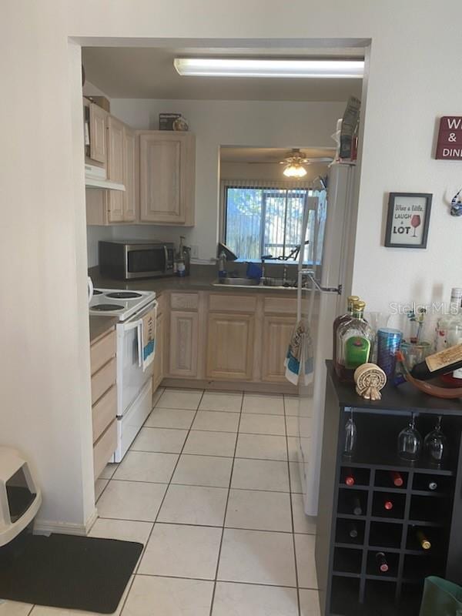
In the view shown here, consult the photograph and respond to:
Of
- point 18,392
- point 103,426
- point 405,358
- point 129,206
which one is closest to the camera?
point 405,358

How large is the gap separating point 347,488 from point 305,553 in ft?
2.32

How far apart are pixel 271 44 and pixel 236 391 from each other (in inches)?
112

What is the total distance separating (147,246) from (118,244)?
0.82 feet

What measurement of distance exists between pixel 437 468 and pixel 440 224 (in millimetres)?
873

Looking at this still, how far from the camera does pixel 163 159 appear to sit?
395cm

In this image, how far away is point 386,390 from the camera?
61.7 inches

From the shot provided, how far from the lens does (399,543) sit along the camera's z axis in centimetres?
161

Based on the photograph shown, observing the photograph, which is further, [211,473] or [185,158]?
[185,158]

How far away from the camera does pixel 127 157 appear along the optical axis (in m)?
3.77

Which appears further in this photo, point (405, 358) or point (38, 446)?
point (38, 446)

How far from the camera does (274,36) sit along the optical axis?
166 cm

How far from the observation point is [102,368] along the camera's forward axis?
7.82 feet

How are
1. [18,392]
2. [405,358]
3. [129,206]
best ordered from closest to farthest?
[405,358] < [18,392] < [129,206]

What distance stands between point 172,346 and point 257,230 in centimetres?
451

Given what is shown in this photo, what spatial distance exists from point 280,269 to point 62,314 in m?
2.75

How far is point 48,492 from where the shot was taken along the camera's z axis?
6.95 ft

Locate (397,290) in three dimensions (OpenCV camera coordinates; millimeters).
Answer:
(648, -67, 1792)

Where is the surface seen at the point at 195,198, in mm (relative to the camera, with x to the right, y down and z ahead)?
(-327, -1002, 4211)

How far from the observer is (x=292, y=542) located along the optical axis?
2.14 meters

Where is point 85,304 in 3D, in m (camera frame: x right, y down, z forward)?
(-0.64, -0.02, 2.04)

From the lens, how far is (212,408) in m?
3.62
